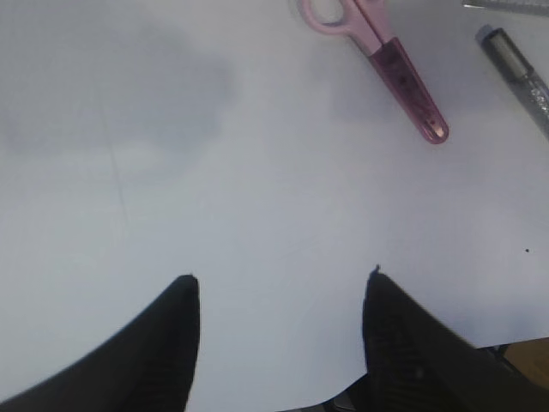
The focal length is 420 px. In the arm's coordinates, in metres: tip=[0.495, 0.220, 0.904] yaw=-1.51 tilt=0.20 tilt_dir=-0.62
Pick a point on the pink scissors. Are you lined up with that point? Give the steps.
Pink scissors: pixel (364, 23)
Spot straight below the gripper: (250, 197)
Offset right in the picture ≈ 0.063 m
Offset up in the picture ≈ 0.098 m
Picture right, in the arm's axes = (cos(yaw), sin(yaw)) = (cos(-1.51), sin(-1.51)) = (0.061, -0.998)
Picture up, in the arm's axes = (-sin(yaw), cos(yaw)) = (0.998, 0.061)
Move = offset right × picture right + offset up × picture up = 0.063 × (0.061, -0.998) + 0.098 × (0.998, 0.061) = (0.102, -0.057) m
Goal = tip + move = (0.495, 0.220) + (0.102, -0.057) = (0.597, 0.163) m
Distance to move = √(0.102² + (-0.057)²) = 0.117 m
Lined up (within 0.02 m)? 0.117 ≥ 0.02, so no
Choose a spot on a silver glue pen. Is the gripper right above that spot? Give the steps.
Silver glue pen: pixel (527, 85)
Spot straight below the gripper: (250, 197)
Offset right in the picture ≈ 0.161 m
Offset up in the picture ≈ 0.066 m
Picture right, in the arm's axes = (cos(yaw), sin(yaw)) = (cos(-1.51), sin(-1.51)) = (0.061, -0.998)
Picture up, in the arm's axes = (-sin(yaw), cos(yaw)) = (0.998, 0.061)
Move = offset right × picture right + offset up × picture up = 0.161 × (0.061, -0.998) + 0.066 × (0.998, 0.061) = (0.076, -0.157) m
Goal = tip + move = (0.495, 0.220) + (0.076, -0.157) = (0.571, 0.063) m
Distance to move = √(0.076² + (-0.157)²) = 0.174 m
Lined up (within 0.02 m)? 0.174 ≥ 0.02, so no
